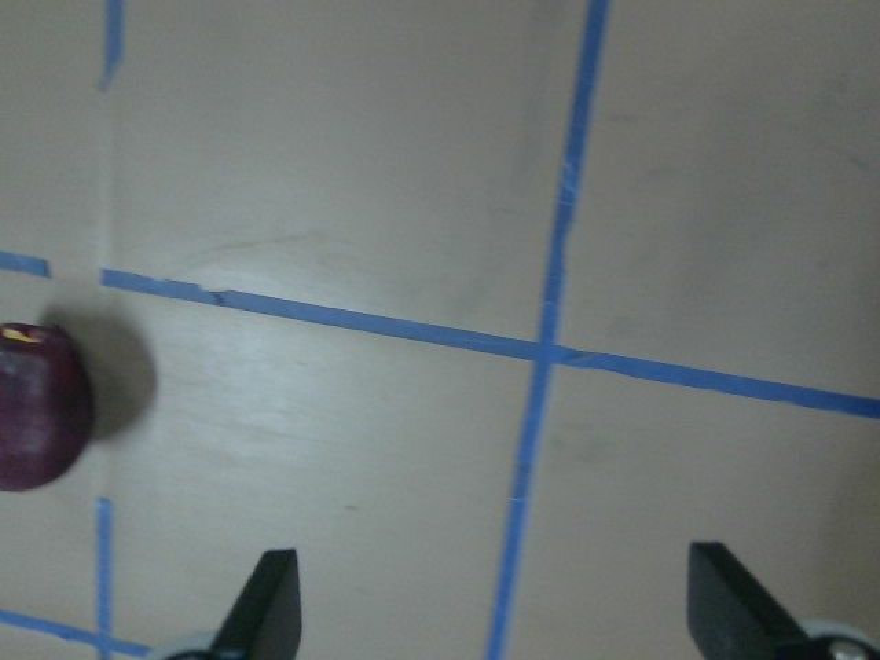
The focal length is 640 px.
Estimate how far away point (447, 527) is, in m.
0.35
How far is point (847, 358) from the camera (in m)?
0.30
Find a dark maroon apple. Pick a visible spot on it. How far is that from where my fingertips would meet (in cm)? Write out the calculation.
Where the fingertips would meet: pixel (489, 560), depth ≈ 16.0 cm
Dark maroon apple: pixel (47, 404), depth ≈ 34.8 cm
Ahead = object depth − fingertip depth = 34.8 − 16.0 = 18.8 cm
Right of the fingertips ≈ -22.7 cm
Down from the fingertips ≈ -1.7 cm
Straight-line distance = √(ahead² + right² + down²) = √(18.8² + (-22.7)² + (-1.7)²) = 29.5 cm
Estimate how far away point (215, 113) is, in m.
0.33
